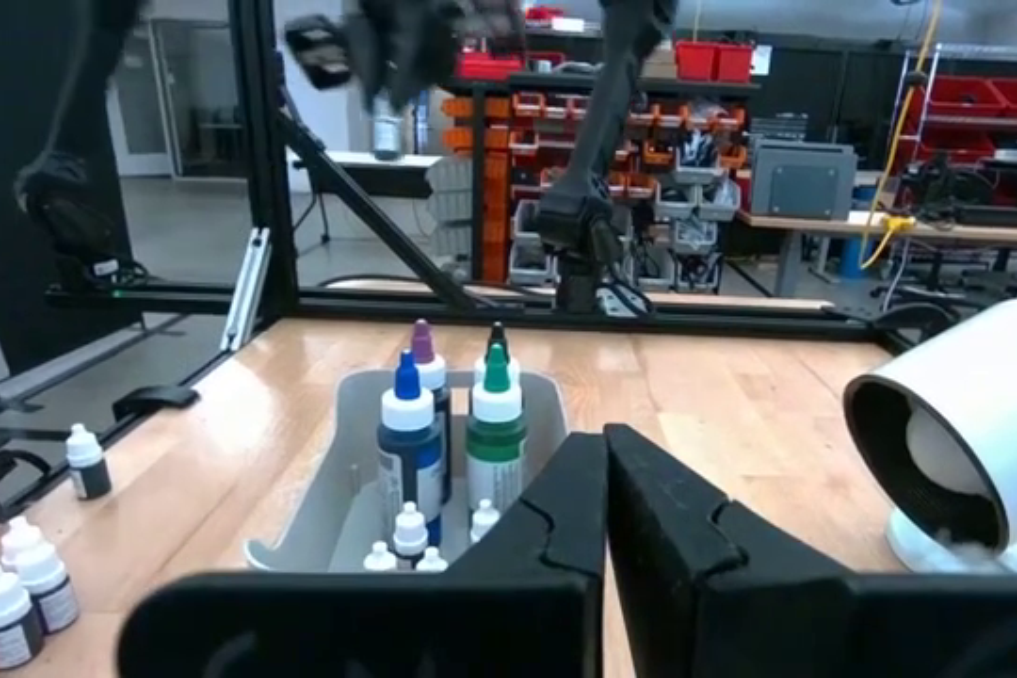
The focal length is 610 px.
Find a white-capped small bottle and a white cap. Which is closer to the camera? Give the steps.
White-capped small bottle: pixel (44, 577), depth ≈ 28.0 cm
White cap: pixel (409, 520), depth ≈ 31.0 cm
Depths: 28.0 < 31.0
Answer: white-capped small bottle
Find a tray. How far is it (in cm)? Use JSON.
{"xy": [334, 530], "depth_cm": 35.0}
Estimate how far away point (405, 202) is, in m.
3.241
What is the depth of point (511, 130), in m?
2.283
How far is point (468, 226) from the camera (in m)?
2.587
